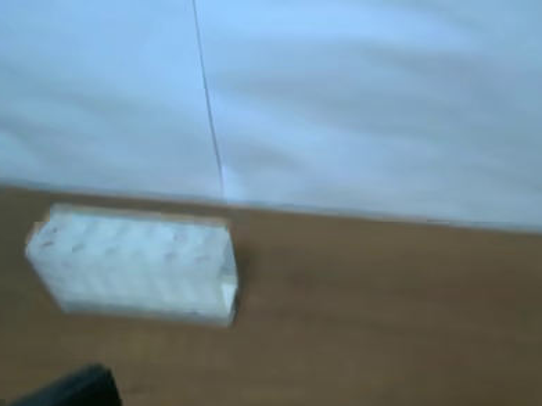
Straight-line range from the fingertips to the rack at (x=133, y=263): 363 mm.
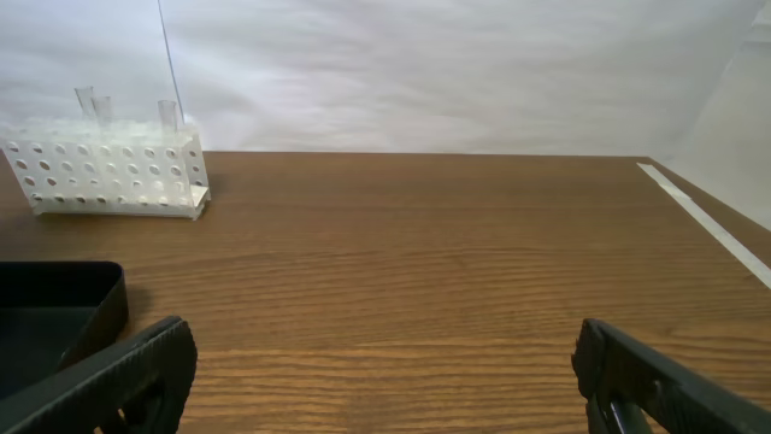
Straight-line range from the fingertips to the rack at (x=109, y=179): 439 mm.
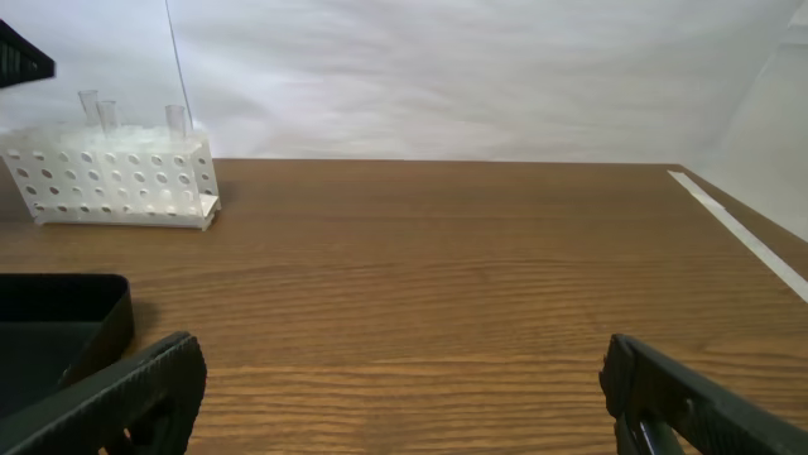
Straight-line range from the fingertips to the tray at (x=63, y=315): 351 mm.
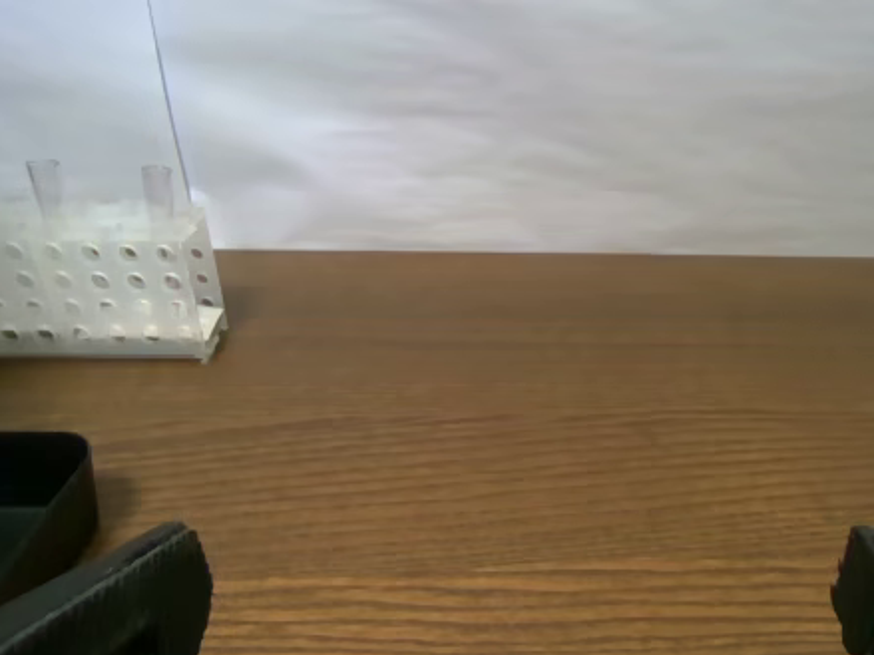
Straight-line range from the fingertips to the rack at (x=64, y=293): 438 mm.
